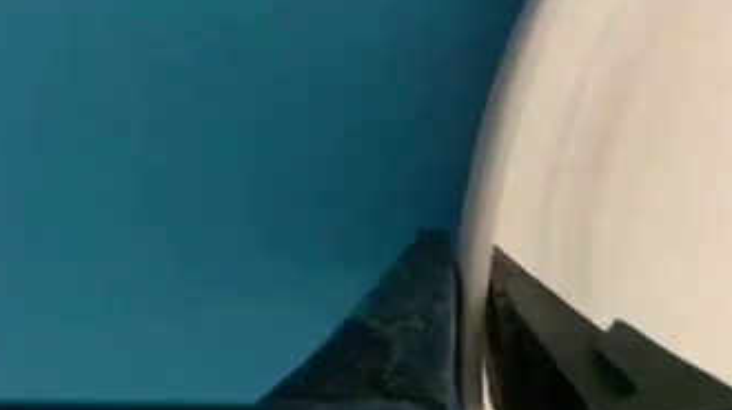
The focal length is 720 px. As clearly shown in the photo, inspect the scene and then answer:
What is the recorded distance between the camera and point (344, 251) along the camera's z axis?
0.383ft

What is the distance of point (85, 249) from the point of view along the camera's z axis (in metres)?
0.11

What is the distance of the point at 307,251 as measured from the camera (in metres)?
0.12

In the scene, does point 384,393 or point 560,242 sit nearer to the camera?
point 384,393

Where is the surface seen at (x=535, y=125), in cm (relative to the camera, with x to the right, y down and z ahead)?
(2.6, -1.2, 11.0)

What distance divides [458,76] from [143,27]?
0.156ft

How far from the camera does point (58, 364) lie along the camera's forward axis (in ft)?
0.36

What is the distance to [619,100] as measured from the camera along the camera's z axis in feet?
0.38

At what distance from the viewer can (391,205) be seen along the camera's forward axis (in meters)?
0.12

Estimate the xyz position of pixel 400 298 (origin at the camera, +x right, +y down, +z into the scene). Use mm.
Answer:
(4, 10, 82)

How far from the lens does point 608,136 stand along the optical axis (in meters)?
0.12

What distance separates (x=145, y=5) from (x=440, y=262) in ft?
0.17

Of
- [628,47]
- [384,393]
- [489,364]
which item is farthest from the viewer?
[628,47]

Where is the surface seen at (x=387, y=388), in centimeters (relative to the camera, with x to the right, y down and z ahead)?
(0.2, 1.6, 6.3)

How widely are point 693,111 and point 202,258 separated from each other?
0.278 ft

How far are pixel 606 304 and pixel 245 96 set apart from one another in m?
0.07

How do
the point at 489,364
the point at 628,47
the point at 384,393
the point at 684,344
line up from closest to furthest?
the point at 384,393 < the point at 489,364 < the point at 628,47 < the point at 684,344

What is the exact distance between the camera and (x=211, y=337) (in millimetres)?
116

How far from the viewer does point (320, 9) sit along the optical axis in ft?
0.34

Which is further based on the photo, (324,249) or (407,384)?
(324,249)

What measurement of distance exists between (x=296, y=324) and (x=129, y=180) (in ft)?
0.12

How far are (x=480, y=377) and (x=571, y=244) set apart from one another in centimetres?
3.4
